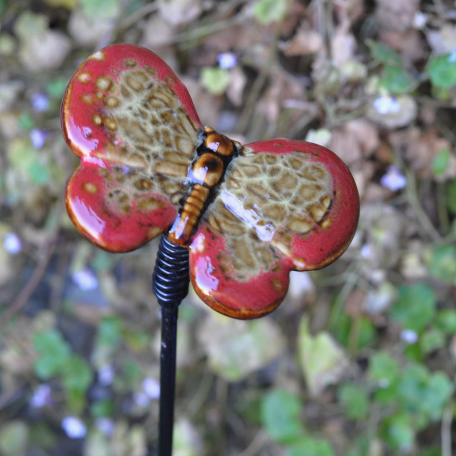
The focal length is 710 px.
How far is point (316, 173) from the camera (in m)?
0.196
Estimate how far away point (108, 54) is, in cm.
19.6
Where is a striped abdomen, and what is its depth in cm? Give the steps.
Position in the image: (202, 182)
Edge pixels: (177, 243), (222, 134)
Apparent span = √((222 − 177)² + (243 − 134)²) = 118 px
True span ≈ 3.1 cm
Distance = focal length × true span ÷ apparent span = 710 × 3.1 ÷ 118 = 18.7 cm
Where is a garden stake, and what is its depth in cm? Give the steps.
Position in the image: (195, 195)
Edge pixels: (70, 86), (286, 275)
Apparent span = √((286 − 70)² + (275 − 86)²) = 287 px
True span ≈ 7.7 cm
Distance = focal length × true span ÷ apparent span = 710 × 7.7 ÷ 287 = 19.0 cm
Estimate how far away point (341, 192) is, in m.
0.196
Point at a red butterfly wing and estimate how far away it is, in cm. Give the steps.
Position in the image: (126, 145)
Edge pixels: (123, 249), (130, 46)
Apparent span = √((130 − 123)² + (249 − 46)²) = 203 px
True span ≈ 5.4 cm
Distance = focal length × true span ÷ apparent span = 710 × 5.4 ÷ 203 = 18.9 cm
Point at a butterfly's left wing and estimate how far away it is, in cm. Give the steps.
Position in the image: (272, 225)
Edge pixels: (207, 302), (333, 153)
Apparent span = √((333 − 207)² + (302 − 153)²) = 195 px
True span ≈ 5.2 cm
Distance = focal length × true span ÷ apparent span = 710 × 5.2 ÷ 195 = 18.9 cm
